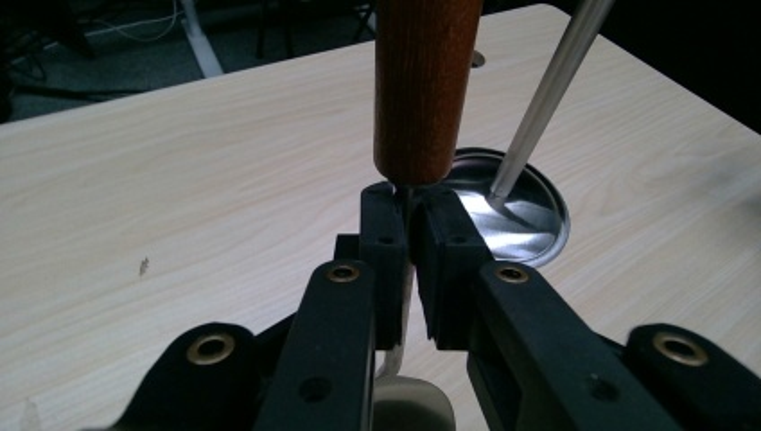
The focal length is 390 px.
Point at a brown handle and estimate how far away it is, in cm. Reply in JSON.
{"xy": [426, 27], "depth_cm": 7.1}
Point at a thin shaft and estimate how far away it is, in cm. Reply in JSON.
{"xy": [582, 29], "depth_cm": 23.4}
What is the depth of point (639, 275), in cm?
34.5
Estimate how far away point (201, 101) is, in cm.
42.4
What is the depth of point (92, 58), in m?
1.500
